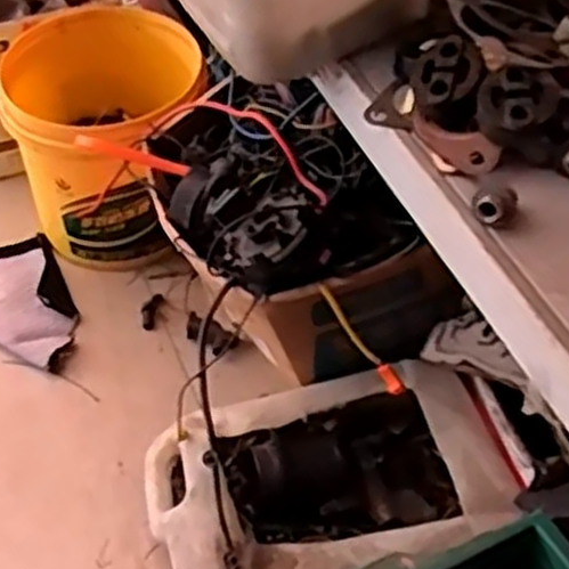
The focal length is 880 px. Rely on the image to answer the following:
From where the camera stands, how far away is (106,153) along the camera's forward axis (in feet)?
3.23

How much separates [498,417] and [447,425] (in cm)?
5.0

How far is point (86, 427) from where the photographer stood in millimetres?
1025

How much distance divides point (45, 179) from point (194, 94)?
0.721ft

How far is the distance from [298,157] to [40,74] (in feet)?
1.39

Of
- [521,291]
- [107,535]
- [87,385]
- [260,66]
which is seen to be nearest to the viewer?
[521,291]

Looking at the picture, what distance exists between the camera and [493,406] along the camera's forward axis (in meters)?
0.87

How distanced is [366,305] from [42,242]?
531 millimetres

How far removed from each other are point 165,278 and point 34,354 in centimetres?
20.2

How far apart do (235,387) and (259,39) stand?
485mm

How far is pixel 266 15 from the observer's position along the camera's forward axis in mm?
691

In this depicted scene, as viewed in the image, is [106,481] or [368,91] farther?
[106,481]

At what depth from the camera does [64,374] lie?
106.6 cm

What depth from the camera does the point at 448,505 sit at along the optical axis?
0.94 meters

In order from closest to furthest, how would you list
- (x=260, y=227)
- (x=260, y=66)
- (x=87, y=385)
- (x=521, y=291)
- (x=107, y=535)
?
(x=521, y=291) → (x=260, y=66) → (x=260, y=227) → (x=107, y=535) → (x=87, y=385)

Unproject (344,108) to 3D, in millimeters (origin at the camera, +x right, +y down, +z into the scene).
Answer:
(47, -143, 739)

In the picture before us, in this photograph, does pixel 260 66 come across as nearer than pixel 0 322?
Yes

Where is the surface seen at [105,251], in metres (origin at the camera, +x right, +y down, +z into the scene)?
(-0.237, -0.044, 1.148)

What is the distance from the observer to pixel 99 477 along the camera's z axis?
977 millimetres

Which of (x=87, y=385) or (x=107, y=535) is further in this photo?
(x=87, y=385)

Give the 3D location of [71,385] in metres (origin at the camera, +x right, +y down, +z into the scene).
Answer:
(-0.262, 0.124, 1.056)

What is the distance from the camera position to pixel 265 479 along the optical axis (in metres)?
0.91

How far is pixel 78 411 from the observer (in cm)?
103.6
